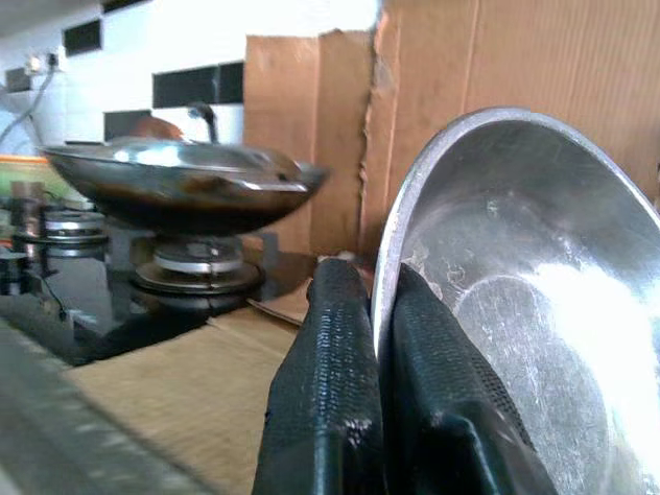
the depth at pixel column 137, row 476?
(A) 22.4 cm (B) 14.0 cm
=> A
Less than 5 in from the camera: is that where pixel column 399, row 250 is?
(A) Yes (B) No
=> A
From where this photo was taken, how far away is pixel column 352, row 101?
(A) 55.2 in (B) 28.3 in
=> B
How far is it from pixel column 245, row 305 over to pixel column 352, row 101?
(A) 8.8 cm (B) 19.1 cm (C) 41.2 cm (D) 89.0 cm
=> C
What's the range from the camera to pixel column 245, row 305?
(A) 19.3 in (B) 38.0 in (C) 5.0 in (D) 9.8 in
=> A
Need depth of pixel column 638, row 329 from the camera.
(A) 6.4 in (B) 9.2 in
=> A
